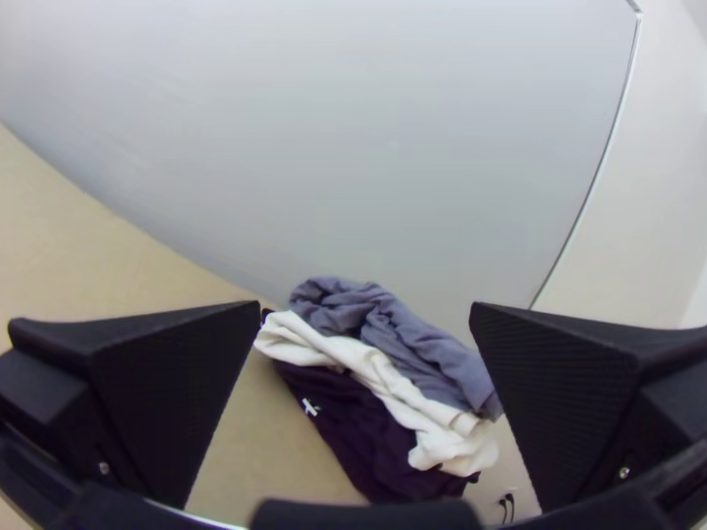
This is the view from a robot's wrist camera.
**By what amount is the spot at pixel (496, 129) deeper than the spot at pixel (172, 81) (centimeters)? Format: JSON**
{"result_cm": 11.1}

**What's the length of the vector from the spot at pixel (303, 216) to the spot at pixel (496, 129) (centimeters)? Format: JSON**
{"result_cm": 42.6}

**Okay, the spot at pixel (303, 216) versus the spot at pixel (495, 317): which one's closer to the camera? Format: JSON**
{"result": "spot at pixel (495, 317)"}

**How much farther away does the spot at pixel (395, 271) sit than the spot at pixel (456, 402) (centimeters)? Format: JSON**
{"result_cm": 39.0}

**At what distance from the camera does the spot at pixel (305, 162) appear (centimeters)? Format: JSON**
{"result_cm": 57.5}

**Measure how far the spot at pixel (395, 271) and the spot at pixel (495, 317) are from each other. Report lengths in centimeters. Format: JSON**
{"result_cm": 56.9}

**I'm wondering how far the spot at pixel (456, 402) is from the spot at pixel (172, 81). Report lengths in centimeters. Format: JSON**
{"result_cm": 66.3}

